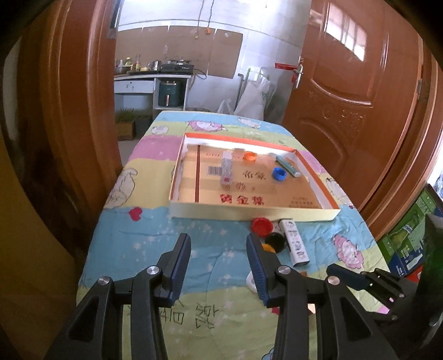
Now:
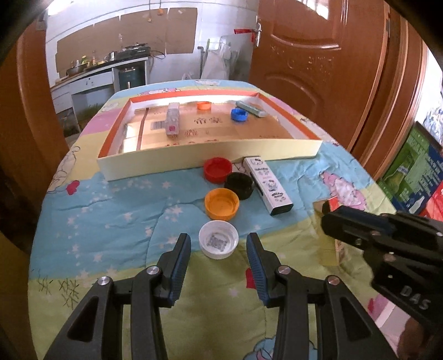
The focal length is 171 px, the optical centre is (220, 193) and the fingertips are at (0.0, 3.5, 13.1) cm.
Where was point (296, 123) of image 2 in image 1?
[322, 186]
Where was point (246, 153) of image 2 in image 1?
[283, 215]
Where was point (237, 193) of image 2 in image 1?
[274, 248]
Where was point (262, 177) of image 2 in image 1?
[292, 238]
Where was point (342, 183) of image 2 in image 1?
[348, 245]
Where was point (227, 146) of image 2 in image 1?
[272, 211]
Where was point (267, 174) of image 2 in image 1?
[296, 236]
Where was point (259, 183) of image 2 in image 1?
[289, 243]
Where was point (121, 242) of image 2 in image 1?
[187, 273]
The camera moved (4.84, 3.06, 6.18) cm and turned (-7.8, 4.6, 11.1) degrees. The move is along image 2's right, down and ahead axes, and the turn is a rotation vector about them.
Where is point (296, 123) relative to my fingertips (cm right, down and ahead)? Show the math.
Match in image 1: (322, 186)
Lens distortion: too large to triangulate
Estimated depth ≈ 26.2 cm
Right of the camera ≈ 13.5 cm
Down from the camera ≈ -12.5 cm
Offset = (right, down, depth) − fingertips = (13.5, -12.5, 26.2) − (0.0, 3.5, 13.1) = (13.5, -16.0, 13.1) cm
Between the fingers? no
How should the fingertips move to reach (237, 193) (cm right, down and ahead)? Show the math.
Match in image 1: (274, 248)
Lens distortion: too large to triangulate
Estimated depth ≈ 16.2 cm
Right of the camera = (x − centre x) × depth ÷ focal length = (237 − 220) × 16.2 ÷ 171 = 1.6 cm
Down from the camera = (y − centre y) × depth ÷ focal length = (193 − 193) × 16.2 ÷ 171 = 0.0 cm
Offset = (right, down, depth) − fingertips = (1.6, 0.0, 16.2) − (0.0, 3.5, 13.1) = (1.6, -3.5, 3.1) cm
Between the fingers? no
